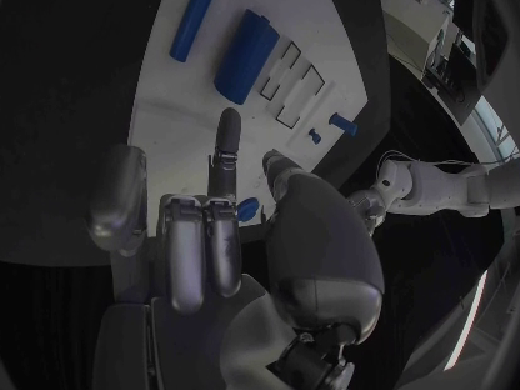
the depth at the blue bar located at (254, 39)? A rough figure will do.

about 11 cm

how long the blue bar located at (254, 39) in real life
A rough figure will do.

about 6 cm

